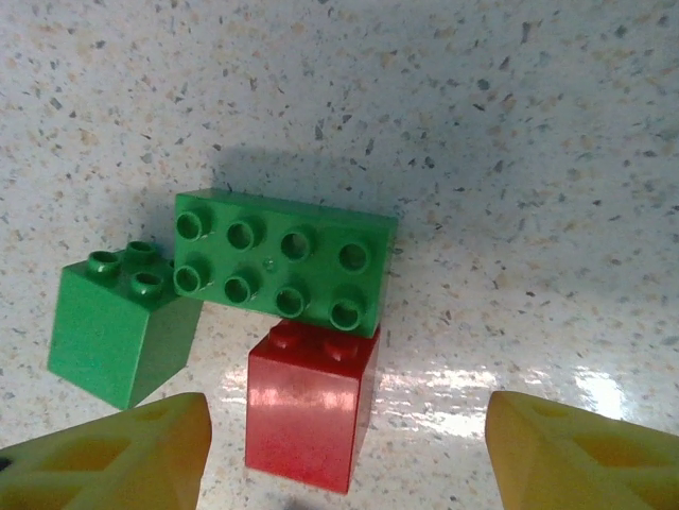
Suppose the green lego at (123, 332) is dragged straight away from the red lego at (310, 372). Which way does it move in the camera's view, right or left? left
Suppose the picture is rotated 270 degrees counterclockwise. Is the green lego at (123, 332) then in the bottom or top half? top
